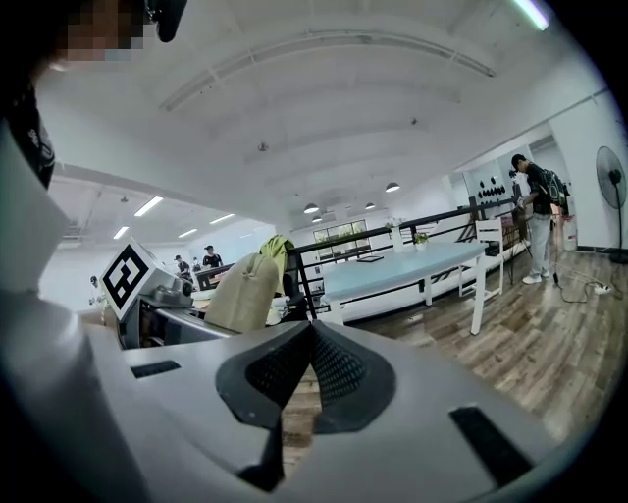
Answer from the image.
How far is the surface at [300, 119] from the surface at [398, 165] in feet?
13.7
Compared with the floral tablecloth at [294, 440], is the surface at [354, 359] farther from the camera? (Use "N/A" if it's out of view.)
N/A
quick check: the surface at [321, 208] or the table at [402, 264] closer to cam? (Use "N/A" if it's out of view.)
table at [402, 264]
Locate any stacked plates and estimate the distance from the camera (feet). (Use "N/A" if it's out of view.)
N/A
How far off is the surface at [298, 187] from whoever took this picture in feet?
17.6
